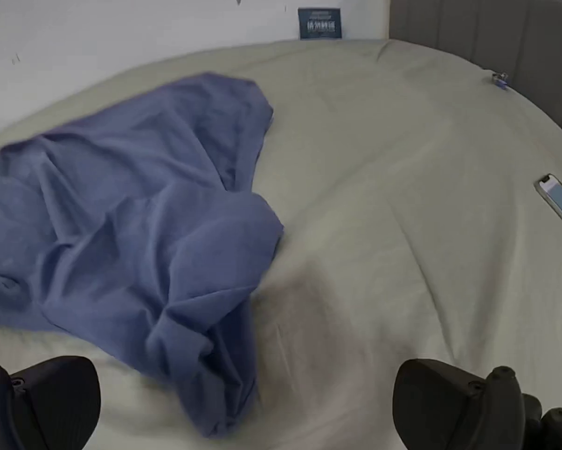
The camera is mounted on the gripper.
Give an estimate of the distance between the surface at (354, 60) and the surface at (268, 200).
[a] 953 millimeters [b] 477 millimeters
b
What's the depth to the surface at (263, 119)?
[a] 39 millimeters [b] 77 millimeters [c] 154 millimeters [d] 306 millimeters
d
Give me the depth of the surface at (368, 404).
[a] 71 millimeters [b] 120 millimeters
b
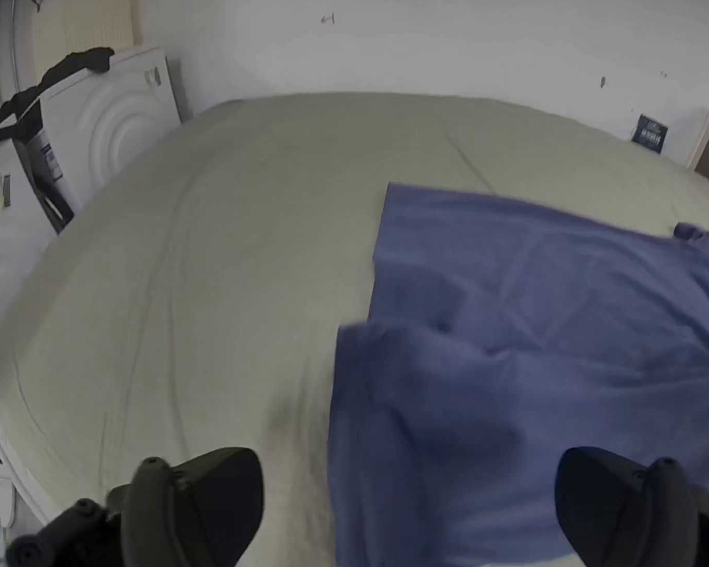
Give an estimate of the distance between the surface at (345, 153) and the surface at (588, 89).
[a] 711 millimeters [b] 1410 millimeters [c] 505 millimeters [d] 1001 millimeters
d
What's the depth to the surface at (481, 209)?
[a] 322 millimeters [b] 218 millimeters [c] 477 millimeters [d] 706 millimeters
a
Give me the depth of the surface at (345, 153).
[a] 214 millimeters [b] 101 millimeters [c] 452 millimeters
c
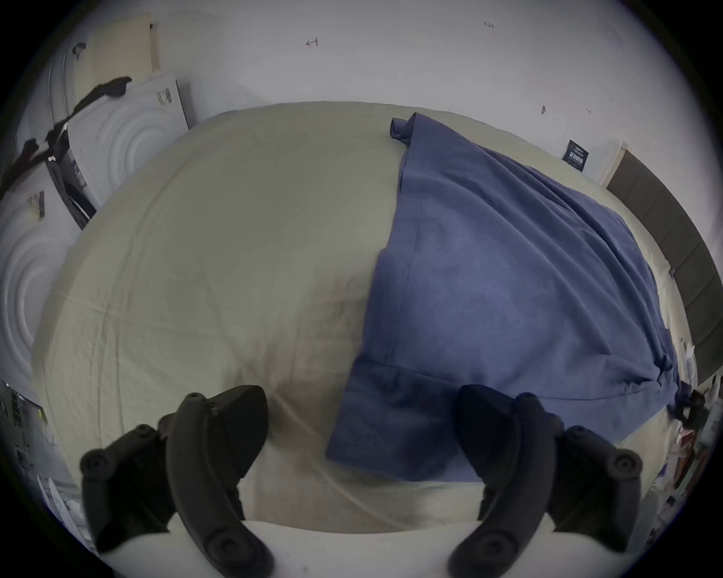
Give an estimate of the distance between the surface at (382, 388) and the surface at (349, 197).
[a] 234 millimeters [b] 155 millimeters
b
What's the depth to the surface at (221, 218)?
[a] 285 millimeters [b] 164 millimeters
b
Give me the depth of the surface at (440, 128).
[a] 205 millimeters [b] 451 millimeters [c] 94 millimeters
a
